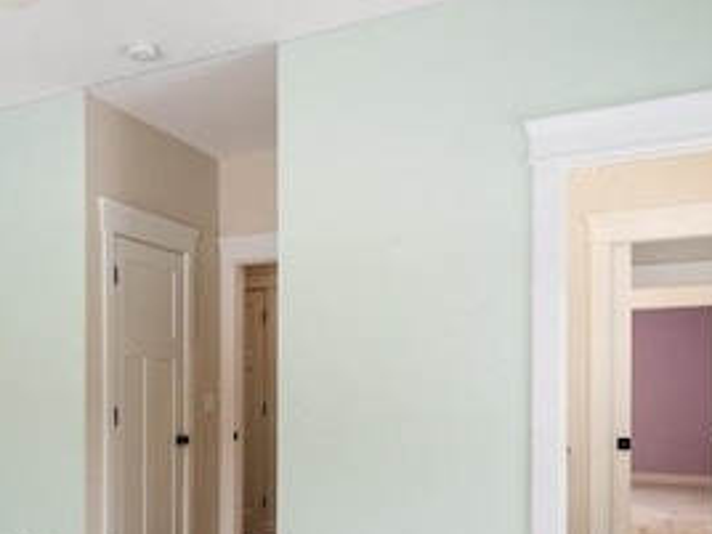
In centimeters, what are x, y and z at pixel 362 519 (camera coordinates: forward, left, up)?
(327, -2, -104)

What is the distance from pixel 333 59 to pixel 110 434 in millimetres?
2128

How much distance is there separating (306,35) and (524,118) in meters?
0.99

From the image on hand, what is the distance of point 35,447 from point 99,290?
893 millimetres

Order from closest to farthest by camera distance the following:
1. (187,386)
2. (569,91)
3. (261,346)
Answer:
(569,91)
(187,386)
(261,346)

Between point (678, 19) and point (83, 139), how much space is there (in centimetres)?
258

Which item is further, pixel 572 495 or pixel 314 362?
pixel 572 495

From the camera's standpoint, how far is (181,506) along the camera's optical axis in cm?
458

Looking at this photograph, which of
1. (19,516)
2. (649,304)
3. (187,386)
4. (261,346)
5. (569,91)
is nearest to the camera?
(569,91)

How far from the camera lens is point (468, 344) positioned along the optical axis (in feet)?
10.6

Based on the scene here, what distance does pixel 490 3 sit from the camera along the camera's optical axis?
3.36m

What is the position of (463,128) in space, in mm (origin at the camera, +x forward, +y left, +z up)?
(3341, -376, 518)

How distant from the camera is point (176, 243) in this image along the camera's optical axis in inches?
186

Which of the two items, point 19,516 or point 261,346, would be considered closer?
point 19,516

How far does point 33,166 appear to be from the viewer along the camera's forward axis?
4.06 meters

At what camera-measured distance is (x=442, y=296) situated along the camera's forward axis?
3284 mm

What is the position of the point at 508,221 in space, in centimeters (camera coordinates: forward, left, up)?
(325, -53, 15)

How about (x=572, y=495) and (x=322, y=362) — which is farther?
(x=572, y=495)

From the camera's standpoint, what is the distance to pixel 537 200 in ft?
10.5

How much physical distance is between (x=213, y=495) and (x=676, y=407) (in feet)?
26.7

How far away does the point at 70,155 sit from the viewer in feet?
13.1

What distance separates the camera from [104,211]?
4054 mm

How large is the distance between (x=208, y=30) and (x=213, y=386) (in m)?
2.44
